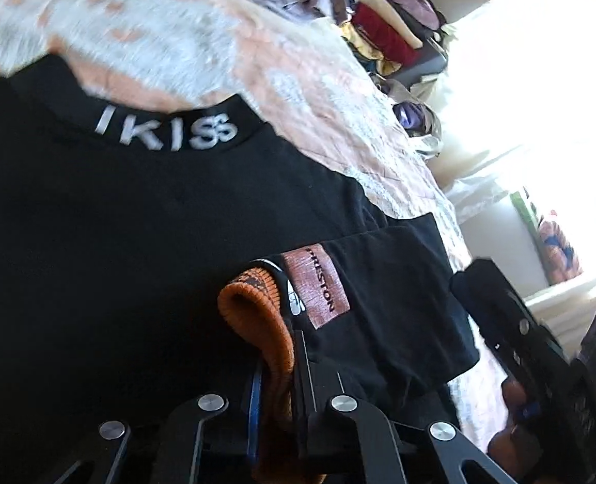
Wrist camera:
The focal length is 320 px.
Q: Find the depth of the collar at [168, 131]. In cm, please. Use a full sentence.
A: The collar at [168, 131] lies at roughly 15.4 cm from the camera.
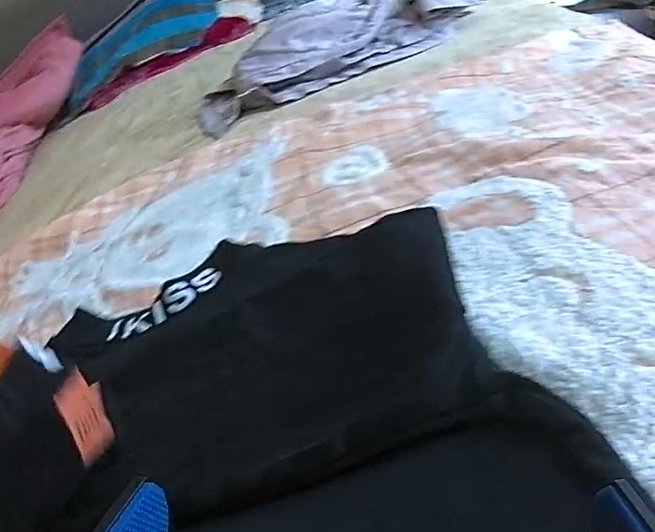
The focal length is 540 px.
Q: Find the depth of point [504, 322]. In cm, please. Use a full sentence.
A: Point [504, 322] lies at roughly 26.3 cm from the camera.
